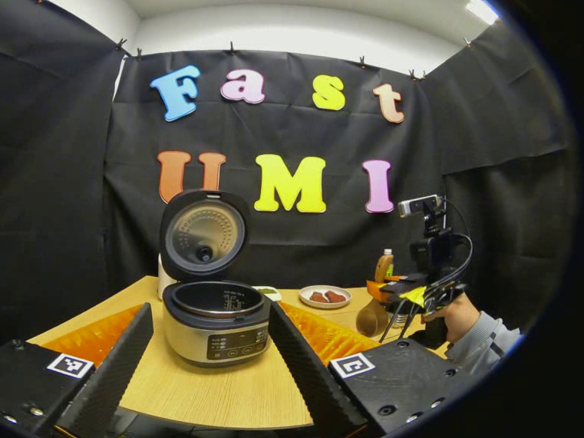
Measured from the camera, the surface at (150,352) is 15.1in away.
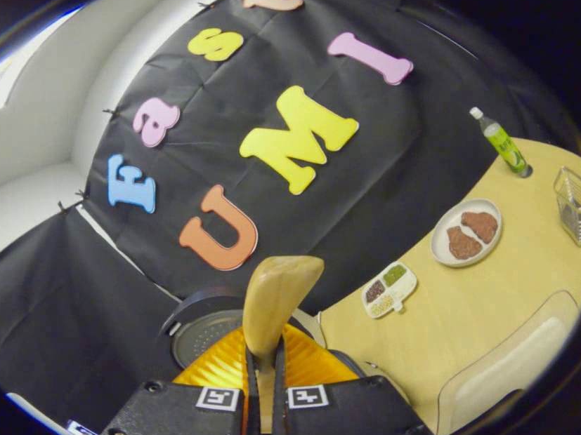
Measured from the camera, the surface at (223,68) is 27.3in away.
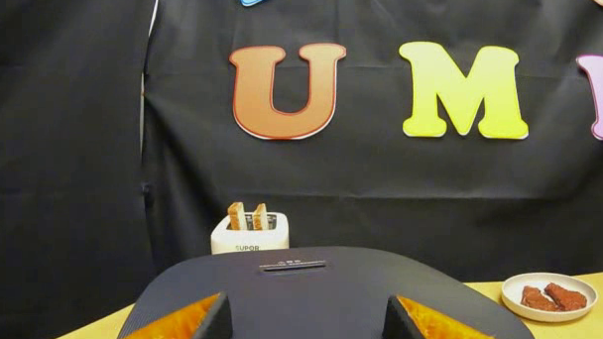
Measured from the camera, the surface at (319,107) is 28.8in away.
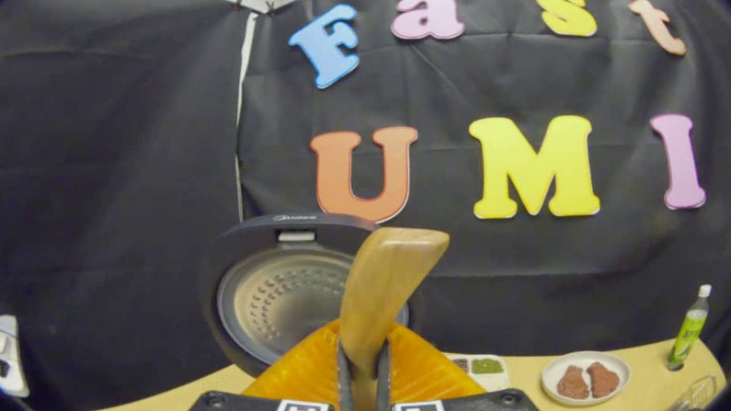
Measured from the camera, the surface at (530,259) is 27.0in away.
